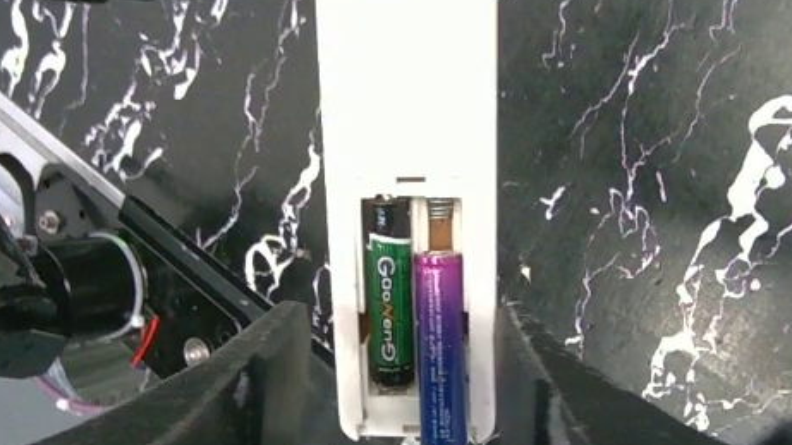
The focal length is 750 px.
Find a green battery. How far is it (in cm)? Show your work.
Location: (387, 213)
Opposite edges: (385, 199), (393, 386)
Apparent span = √((393 - 385)² + (386 - 199)²) = 187 px
Physical span ≈ 4.2 cm
Depth = focal length · physical span / apparent span = 750 · 4.2 / 187 = 16.8 cm
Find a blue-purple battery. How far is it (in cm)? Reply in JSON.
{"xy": [437, 265], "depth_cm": 15.4}
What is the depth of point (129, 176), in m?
0.466
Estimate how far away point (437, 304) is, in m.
0.155
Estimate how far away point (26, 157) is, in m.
0.516
